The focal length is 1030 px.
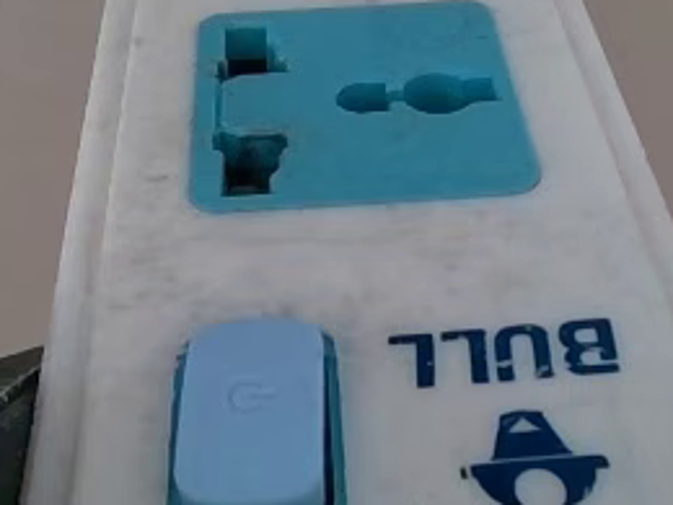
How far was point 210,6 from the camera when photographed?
0.116m

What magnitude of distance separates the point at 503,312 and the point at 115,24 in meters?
0.060

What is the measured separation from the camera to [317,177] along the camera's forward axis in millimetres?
95

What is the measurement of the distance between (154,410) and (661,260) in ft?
0.145

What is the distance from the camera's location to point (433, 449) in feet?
0.242

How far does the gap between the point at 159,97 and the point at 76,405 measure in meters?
0.039

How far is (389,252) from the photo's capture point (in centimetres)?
8.8

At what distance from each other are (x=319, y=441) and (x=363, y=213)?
0.088 ft

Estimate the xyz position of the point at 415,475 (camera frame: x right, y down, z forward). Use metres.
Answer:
(0.006, 0.016, 0.072)

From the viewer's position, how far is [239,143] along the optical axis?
100mm

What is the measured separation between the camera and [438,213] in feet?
0.300

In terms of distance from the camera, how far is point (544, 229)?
9.0 cm

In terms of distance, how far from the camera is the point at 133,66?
110 mm

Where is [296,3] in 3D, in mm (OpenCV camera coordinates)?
(-5, -28, 116)

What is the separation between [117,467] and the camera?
0.239 ft

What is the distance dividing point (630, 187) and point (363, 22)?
0.118 ft

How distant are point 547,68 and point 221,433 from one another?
0.057 meters

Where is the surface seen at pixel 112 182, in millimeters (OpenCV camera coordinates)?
(-21, -7, 96)
